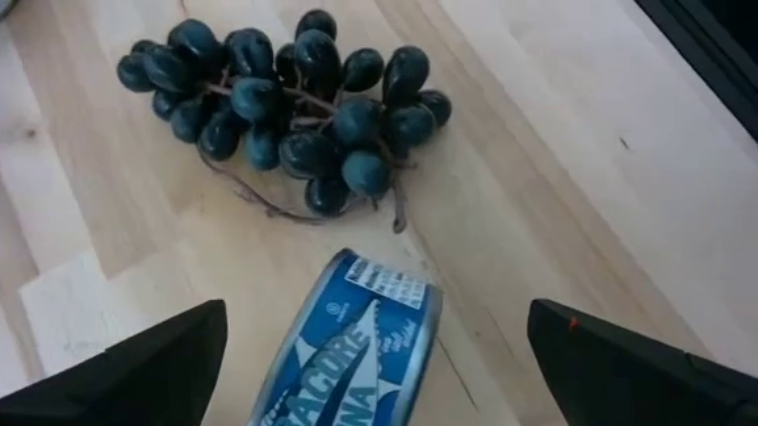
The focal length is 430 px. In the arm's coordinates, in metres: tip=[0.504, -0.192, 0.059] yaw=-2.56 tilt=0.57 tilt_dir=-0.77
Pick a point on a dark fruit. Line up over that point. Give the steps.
Dark fruit: pixel (409, 66)
Going straight down, the gripper lands at: (380, 314)
Offset right in the image: about 0.011 m
Offset up in the image: about 0.095 m
Image right, in the arm's axes = (cos(yaw), sin(yaw)) = (cos(-2.56), sin(-2.56)) = (-0.836, -0.549)
Image up, in the arm's axes = (-sin(yaw), cos(yaw)) = (0.549, -0.836)
Move = offset right * image right + offset up * image up = 0.011 * (-0.836, -0.549) + 0.095 * (0.549, -0.836) = (0.043, -0.085) m
New position = tip + move = (0.504, -0.192) + (0.043, -0.085) = (0.547, -0.277) m
Distance to move = sqrt(0.043^2 + (-0.085)^2) = 0.095 m
Lined up already (within 0.02 m)? 0.095 >= 0.02, so no
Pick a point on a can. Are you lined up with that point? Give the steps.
Can: pixel (327, 425)
Going straight down, the gripper lands at: (380, 314)
Offset right in the image: about -0.012 m
Offset up in the image: about -0.024 m
Image right, in the arm's axes = (cos(yaw), sin(yaw)) = (cos(-2.56), sin(-2.56)) = (-0.836, -0.549)
Image up, in the arm's axes = (-sin(yaw), cos(yaw)) = (0.549, -0.836)
Move = offset right * image right + offset up * image up = -0.012 * (-0.836, -0.549) + (-0.024) * (0.549, -0.836) = (-0.003, 0.027) m
New position = tip + move = (0.504, -0.192) + (-0.003, 0.027) = (0.501, -0.165) m
Distance to move = sqrt((-0.003)^2 + 0.027^2) = 0.027 m
Lined up (within 0.02 m)? 0.027 >= 0.02, so no
